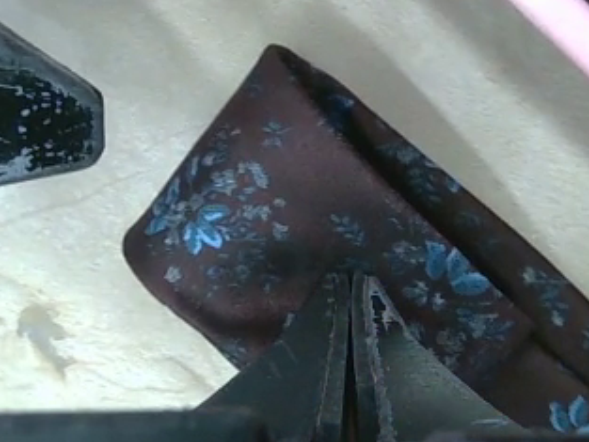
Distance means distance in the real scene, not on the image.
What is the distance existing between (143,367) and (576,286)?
0.12m

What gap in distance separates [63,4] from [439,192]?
11.2cm

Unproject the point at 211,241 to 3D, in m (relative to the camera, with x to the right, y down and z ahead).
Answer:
(-0.018, 0.004, 0.161)

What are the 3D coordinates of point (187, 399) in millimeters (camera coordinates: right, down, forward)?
(-29, 49, 208)

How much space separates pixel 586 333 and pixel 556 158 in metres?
0.04

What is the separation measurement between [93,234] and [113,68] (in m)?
0.05

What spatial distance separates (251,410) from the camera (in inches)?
3.34

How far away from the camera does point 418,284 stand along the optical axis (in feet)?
0.50

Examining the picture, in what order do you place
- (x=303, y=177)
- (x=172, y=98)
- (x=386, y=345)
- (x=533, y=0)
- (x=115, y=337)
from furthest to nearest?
1. (x=115, y=337)
2. (x=172, y=98)
3. (x=303, y=177)
4. (x=386, y=345)
5. (x=533, y=0)

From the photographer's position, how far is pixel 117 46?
0.641ft

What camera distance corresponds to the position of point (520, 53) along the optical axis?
15.9cm

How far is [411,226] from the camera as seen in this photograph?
0.15 m

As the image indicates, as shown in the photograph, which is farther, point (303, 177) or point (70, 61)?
point (70, 61)

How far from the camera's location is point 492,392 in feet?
0.53

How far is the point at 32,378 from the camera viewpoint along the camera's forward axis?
0.743 ft

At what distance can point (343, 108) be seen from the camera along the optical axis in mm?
172

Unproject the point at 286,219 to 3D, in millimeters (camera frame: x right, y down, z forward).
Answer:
(-1, 0, 157)

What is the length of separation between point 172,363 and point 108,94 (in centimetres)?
7.5

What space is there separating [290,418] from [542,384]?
0.318ft

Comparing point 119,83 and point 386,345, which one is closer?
point 386,345

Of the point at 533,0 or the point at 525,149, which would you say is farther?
the point at 525,149

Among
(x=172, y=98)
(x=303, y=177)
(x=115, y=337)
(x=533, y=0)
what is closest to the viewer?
(x=533, y=0)

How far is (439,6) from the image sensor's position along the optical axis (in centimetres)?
16.3
